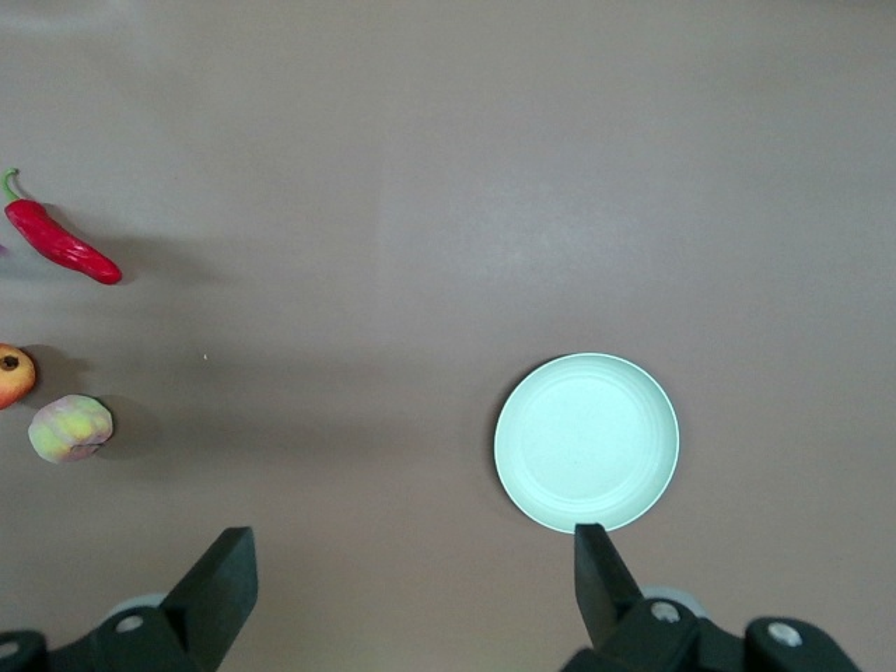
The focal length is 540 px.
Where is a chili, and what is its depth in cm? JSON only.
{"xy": [30, 217], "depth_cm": 59.1}
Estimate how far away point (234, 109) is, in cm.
63.5
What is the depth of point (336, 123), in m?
0.64
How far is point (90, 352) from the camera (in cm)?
65.7
